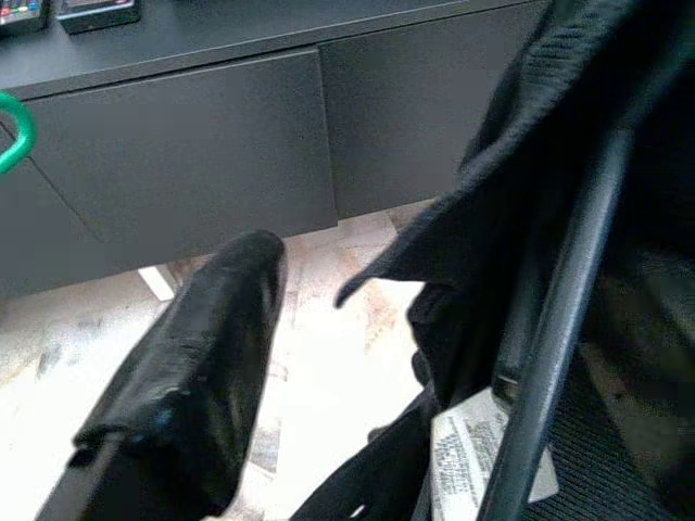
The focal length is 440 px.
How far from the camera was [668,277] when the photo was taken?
62 millimetres

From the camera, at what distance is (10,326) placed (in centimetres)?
95.6

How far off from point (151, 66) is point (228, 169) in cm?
16.2

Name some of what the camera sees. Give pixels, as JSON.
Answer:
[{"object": "black hanger", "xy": [564, 327]}]

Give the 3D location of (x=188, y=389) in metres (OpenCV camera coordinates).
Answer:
(-0.019, 0.016, 0.053)

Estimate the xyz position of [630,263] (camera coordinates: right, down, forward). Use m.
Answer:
(0.044, 0.001, 0.067)

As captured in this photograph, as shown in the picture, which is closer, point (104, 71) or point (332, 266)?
point (104, 71)

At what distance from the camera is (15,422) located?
82.6 cm

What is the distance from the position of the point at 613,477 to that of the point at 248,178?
1.943ft

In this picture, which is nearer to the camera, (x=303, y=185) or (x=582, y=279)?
(x=582, y=279)

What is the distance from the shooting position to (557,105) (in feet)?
0.200

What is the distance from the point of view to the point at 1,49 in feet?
1.695

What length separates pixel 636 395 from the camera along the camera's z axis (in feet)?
0.227

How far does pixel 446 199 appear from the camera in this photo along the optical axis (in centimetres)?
6.3

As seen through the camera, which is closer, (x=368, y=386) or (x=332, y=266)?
(x=368, y=386)

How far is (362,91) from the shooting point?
54.8 centimetres

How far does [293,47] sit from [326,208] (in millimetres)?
271

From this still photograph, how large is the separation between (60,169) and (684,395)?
2.083ft
